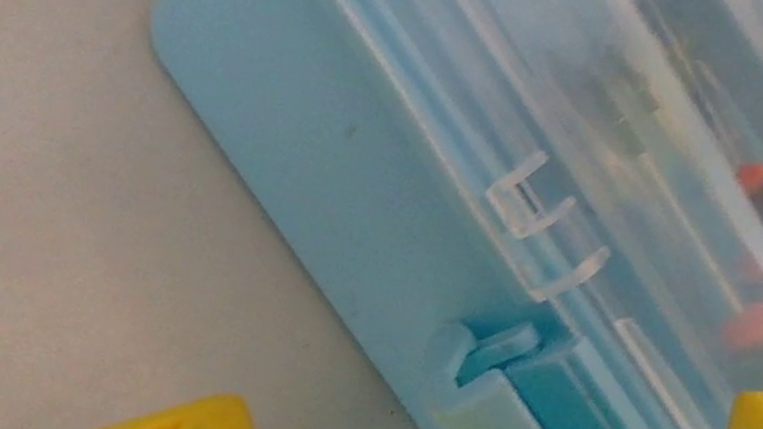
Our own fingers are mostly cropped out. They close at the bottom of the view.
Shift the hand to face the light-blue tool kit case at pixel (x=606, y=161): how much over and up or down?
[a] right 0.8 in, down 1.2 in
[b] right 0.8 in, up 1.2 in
[b] right 0.8 in, up 1.2 in
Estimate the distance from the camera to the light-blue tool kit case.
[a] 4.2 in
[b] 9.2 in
[a] 4.2 in
